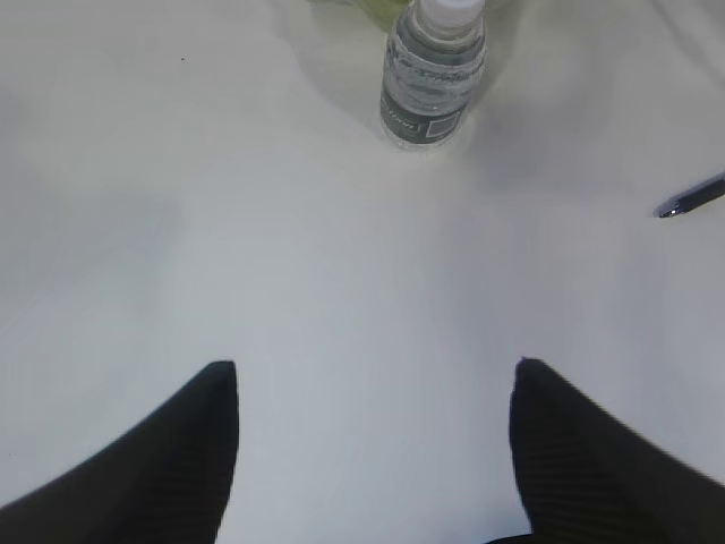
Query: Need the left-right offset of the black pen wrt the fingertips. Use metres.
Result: Just about 0.226 meters right.
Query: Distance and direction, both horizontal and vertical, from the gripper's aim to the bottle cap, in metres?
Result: Move 0.041 meters right and 0.082 meters up.
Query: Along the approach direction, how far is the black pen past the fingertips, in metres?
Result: It's 0.303 meters.
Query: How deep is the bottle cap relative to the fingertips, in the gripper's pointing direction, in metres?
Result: 0.187 meters in the pointing direction.
